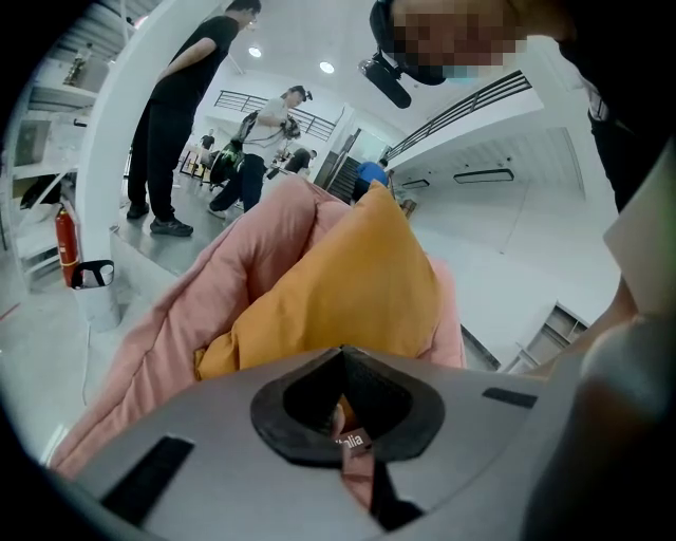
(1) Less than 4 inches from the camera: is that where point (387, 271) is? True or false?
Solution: false
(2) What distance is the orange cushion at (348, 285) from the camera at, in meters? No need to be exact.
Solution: 0.22 meters or so.
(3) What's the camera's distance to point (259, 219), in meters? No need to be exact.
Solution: The camera is 0.30 meters from point (259, 219).
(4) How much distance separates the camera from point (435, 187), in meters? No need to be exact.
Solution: Somewhere near 3.60 meters.
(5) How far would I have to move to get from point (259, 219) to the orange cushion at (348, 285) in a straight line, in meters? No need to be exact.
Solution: The distance is about 0.23 meters.
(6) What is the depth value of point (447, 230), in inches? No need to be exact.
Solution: About 114 inches from the camera.
